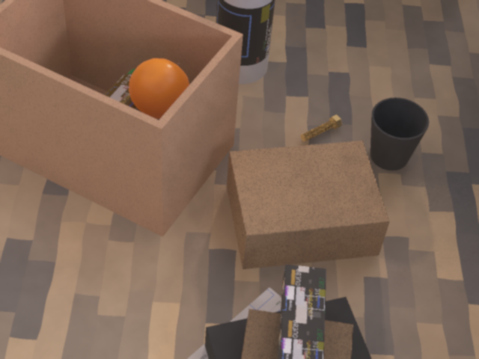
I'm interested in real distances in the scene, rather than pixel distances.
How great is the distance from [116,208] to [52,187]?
0.11 metres

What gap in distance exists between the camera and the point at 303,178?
47.10 inches

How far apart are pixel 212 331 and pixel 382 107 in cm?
44.7

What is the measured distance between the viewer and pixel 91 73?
4.504ft

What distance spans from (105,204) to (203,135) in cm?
17.3

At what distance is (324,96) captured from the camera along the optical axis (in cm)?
141.1

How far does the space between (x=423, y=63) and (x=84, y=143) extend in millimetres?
619

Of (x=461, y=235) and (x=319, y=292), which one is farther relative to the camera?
(x=461, y=235)

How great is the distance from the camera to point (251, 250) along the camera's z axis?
1.16m

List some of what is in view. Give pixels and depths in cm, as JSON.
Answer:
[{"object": "bolt", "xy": [322, 128], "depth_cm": 134.7}]

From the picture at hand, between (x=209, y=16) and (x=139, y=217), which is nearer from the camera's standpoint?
(x=139, y=217)

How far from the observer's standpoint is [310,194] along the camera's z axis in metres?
1.18

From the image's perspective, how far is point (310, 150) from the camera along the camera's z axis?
4.032 feet

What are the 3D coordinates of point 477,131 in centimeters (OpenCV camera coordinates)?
(37.3, -7.6, 138.1)

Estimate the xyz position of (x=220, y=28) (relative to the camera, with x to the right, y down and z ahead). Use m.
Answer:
(-0.025, -0.201, 1.168)

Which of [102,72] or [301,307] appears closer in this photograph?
[301,307]

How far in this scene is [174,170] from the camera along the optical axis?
114.5cm

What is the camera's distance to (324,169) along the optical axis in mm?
1209
